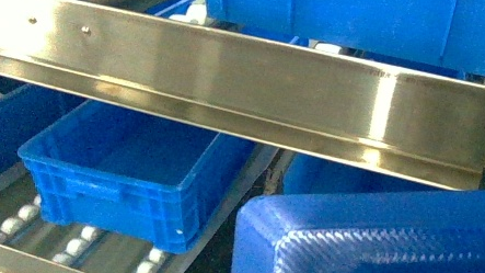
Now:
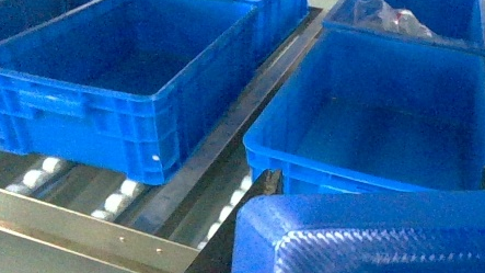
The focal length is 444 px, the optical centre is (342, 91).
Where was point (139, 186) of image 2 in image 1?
[164, 254]
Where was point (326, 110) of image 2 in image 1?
[326, 173]
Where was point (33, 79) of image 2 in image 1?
[77, 170]
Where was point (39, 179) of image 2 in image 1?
[80, 247]
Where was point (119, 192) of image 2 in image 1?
[148, 259]
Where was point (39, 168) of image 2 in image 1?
[79, 237]
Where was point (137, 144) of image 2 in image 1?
[164, 221]
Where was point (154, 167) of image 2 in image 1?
[178, 239]
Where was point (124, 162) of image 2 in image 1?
[152, 235]
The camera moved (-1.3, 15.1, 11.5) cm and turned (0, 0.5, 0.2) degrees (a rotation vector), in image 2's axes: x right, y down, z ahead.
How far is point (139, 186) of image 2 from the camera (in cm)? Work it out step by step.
Match in image 1: (164, 254)
Lens distortion: small
With the camera's turn undone = (164, 254) rotated by (0, -0.5, -0.2) degrees = (160, 255)
Disparity in y = 255 - 186 = 69 px
Pixels from centre = 255 - 91 = 164 px
Depth = (focal length · move down - pixels from centre · move ahead) / disparity = (444 · 15.1 - 164 · 11.5) / 69 = (6704.4 - 1886) / 69 = 4818.4 / 69 = 69.8 cm
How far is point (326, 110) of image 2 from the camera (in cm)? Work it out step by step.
Match in image 1: (326, 173)
Lens distortion: small
With the camera's turn undone = (326, 173) rotated by (0, -0.5, -0.2) degrees = (322, 173)
Disparity in y = 173 - 110 = 63 px
Pixels from centre = 173 - 91 = 82 px
Depth = (focal length · move down - pixels from centre · move ahead) / disparity = (444 · 15.1 - 82 · 11.5) / 63 = (6704.4 - 943) / 63 = 5761.4 / 63 = 91.5 cm
